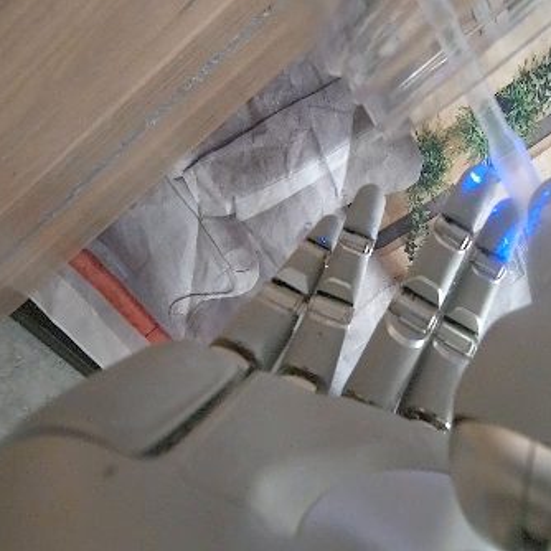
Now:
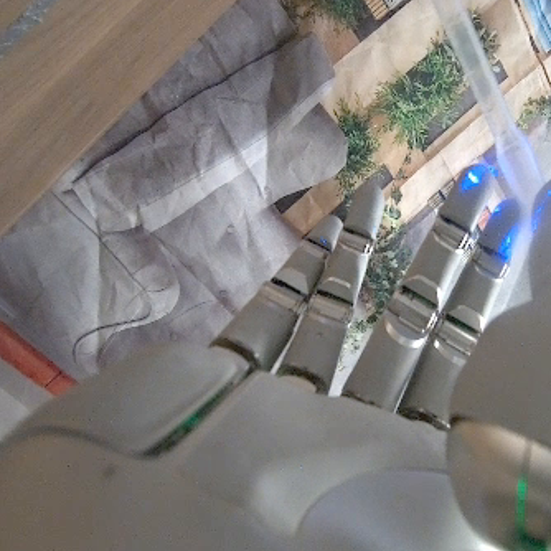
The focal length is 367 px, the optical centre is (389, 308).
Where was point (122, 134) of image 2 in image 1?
[228, 133]
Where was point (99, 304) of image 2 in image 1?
[193, 275]
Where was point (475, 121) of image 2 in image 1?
[548, 150]
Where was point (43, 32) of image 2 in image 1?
[199, 84]
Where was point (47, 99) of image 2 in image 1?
[185, 122]
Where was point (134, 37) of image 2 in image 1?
[256, 66]
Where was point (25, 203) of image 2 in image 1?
[146, 187]
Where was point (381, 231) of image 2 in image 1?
hidden
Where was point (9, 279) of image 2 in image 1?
[126, 245]
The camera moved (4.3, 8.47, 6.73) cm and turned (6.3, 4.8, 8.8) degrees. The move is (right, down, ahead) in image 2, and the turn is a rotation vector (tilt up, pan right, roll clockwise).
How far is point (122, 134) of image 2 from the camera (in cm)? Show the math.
In image 1: (228, 133)
Lens distortion: small, but non-square pixels can throw off triangulation
Depth by eye ≈ 55.3 cm
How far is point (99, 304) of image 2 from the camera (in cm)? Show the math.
In image 1: (193, 275)
Lens distortion: small
With the camera's turn undone = (193, 275) rotated by (-6.3, -4.8, -8.8) degrees = (152, 349)
Shift in x = 152 - 99 = 53 px
Pixels from centre = 152 - 389 = -237 px
Depth = (focal length · move right - pixels from centre · move ahead) / shift = (367 · 4.3 - (-237) · 6.73) / 53 = (1578.1 - (-1595.01)) / 53 = 3173.11 / 53 = 59.9 cm
